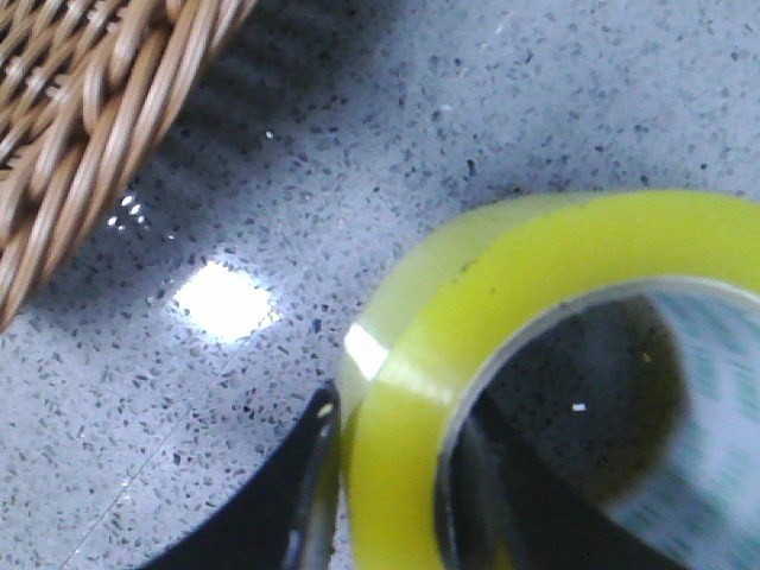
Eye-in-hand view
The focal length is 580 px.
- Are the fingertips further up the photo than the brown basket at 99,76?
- No.
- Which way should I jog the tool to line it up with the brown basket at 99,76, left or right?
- Should be left.
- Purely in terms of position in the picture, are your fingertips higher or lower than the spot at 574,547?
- In the picture, the fingertips appear higher than the spot at 574,547.
